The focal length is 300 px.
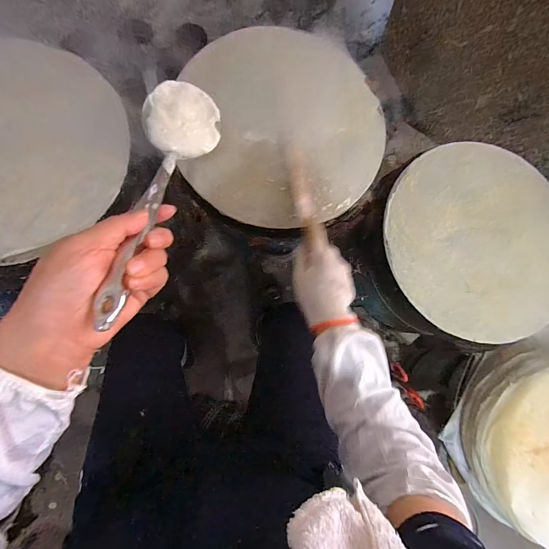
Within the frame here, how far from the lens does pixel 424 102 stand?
1.101 m

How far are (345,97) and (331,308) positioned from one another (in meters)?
0.402

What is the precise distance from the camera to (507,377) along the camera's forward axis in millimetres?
630

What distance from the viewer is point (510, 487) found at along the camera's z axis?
1.897 ft

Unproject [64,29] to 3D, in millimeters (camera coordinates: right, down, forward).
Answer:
(-631, -737, 894)

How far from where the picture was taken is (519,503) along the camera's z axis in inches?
22.64

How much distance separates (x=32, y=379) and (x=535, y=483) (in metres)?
0.864

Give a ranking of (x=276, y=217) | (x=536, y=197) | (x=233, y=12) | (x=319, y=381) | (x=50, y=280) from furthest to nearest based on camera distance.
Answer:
(x=233, y=12)
(x=536, y=197)
(x=276, y=217)
(x=319, y=381)
(x=50, y=280)

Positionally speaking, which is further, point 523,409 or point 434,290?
point 523,409

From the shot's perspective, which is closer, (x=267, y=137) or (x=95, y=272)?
(x=95, y=272)

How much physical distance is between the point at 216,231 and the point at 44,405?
971mm

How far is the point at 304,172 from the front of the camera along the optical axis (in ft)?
1.690

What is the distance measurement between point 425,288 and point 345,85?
0.405 meters

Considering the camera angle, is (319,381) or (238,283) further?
(238,283)

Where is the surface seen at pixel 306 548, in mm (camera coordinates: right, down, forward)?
(21, 178, 192)

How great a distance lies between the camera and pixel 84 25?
0.905 meters

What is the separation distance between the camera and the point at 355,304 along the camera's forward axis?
0.777 m

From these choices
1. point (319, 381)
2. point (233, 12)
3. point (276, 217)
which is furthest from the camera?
point (233, 12)

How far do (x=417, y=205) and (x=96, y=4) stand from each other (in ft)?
3.596

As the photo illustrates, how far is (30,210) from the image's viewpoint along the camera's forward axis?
459mm

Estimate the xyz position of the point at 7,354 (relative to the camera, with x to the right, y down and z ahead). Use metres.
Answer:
(-0.168, 0.051, 0.187)

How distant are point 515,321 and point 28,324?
70.2cm

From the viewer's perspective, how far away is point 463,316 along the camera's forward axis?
537 mm
